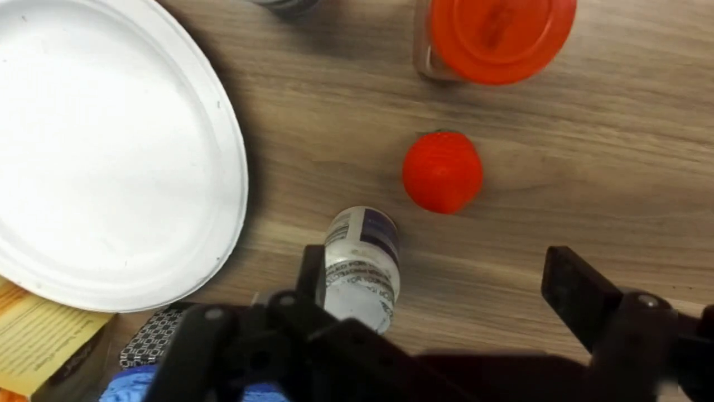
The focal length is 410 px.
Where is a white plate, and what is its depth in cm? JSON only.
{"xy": [112, 162], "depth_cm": 26.3}
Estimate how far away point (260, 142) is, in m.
0.253
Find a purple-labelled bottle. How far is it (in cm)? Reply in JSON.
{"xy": [362, 264], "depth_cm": 19.4}
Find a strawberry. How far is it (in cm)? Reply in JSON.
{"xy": [442, 172], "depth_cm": 20.6}
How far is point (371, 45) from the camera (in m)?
0.229
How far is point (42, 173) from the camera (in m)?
0.269
